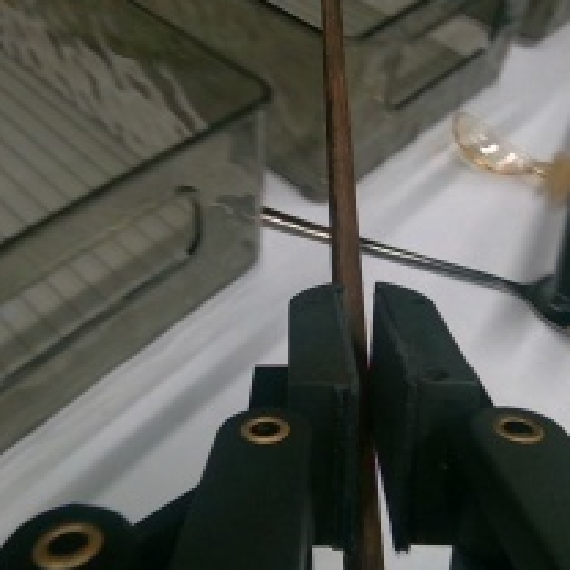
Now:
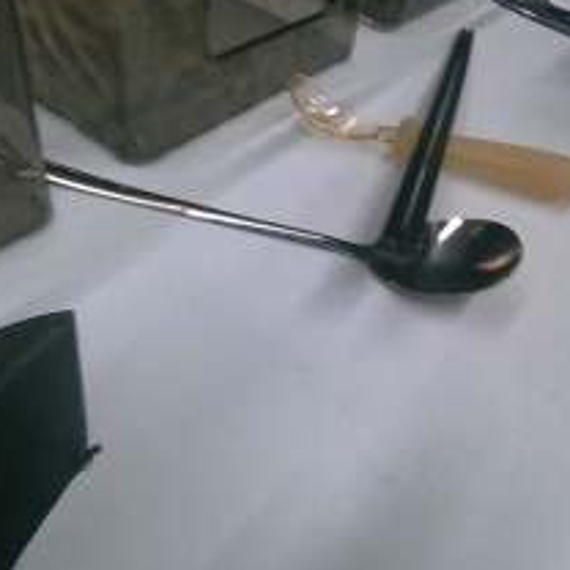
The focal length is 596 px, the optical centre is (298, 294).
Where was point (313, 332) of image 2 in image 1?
[487, 368]
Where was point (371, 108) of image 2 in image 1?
[522, 138]
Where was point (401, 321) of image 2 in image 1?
[562, 358]
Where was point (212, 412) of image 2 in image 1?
hidden
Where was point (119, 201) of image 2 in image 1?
[310, 239]
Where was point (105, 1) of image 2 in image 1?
[318, 79]
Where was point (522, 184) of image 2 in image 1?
out of view
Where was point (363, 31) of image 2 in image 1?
[506, 46]
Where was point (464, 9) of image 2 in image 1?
out of view
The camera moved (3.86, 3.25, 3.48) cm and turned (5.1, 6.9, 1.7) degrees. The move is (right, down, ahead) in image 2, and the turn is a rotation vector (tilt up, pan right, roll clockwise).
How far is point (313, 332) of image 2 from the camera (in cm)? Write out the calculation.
In image 1: (487, 368)
Lens distortion: small
Without the rotation = (487, 368) rotated by (-5.1, -6.9, -1.7) degrees = (415, 415)
Parallax in x = 415 − 313 = 102 px
Pixels from centre = 415 − 298 = 117 px
Depth = (focal length × move right − pixels from centre × move ahead) / parallax = (596 × 3.86 − 117 × 3.48) / 102 = (2300.56 − 407.16) / 102 = 1893.4 / 102 = 18.6 cm
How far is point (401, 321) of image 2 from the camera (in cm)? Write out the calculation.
In image 1: (562, 358)
Lens distortion: small
Without the rotation = (562, 358) rotated by (-5.1, -6.9, -1.7) degrees = (485, 402)
Parallax in x = 485 − 401 = 84 px
Pixels from centre = 485 − 298 = 187 px
Depth = (focal length × move right − pixels from centre × move ahead) / parallax = (596 × 3.86 − 187 × 3.48) / 84 = (2300.56 − 650.76) / 84 = 1649.8 / 84 = 19.6 cm
